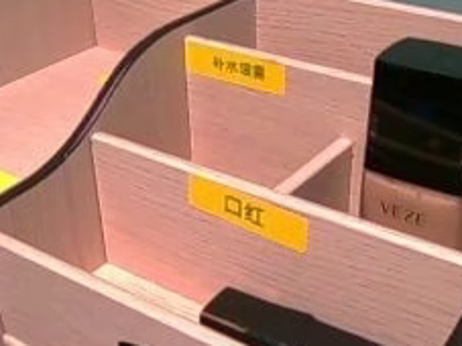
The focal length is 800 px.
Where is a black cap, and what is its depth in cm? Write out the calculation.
Pixel: (432, 88)
Endpoints: (415, 183), (446, 42)
Size in pixels = √((446 − 415)² + (183 − 42)²) = 144 px
Physical size ≈ 4.7 cm
Depth = focal length × physical size ÷ size in pixels = 800 × 4.7 ÷ 144 = 26.1 cm
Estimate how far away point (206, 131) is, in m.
0.353
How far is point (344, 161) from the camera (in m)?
0.309
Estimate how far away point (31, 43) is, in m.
0.408
